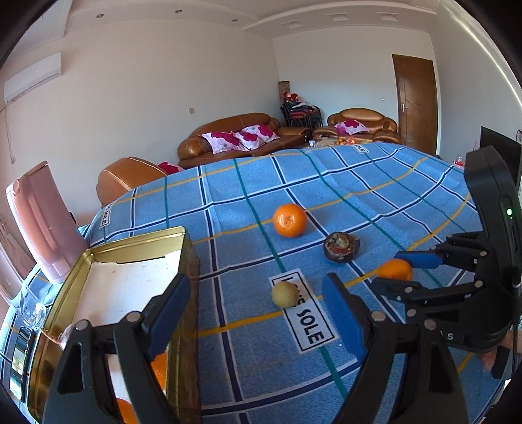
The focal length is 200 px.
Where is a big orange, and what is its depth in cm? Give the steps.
Location: (289, 218)
Edge pixels: (272, 220), (307, 220)
Size in pixels = 307 - 272 = 35 px
True size ≈ 4.6 cm
Distance from the camera = focal length × true size / size in pixels = 200 × 4.6 / 35 = 26.3 cm
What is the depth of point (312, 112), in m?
3.413
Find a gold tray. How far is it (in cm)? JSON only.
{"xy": [155, 245], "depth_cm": 25.0}
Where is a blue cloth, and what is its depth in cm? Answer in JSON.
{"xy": [397, 198], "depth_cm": 30.2}
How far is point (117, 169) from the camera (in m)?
1.086
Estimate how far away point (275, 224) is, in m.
0.265
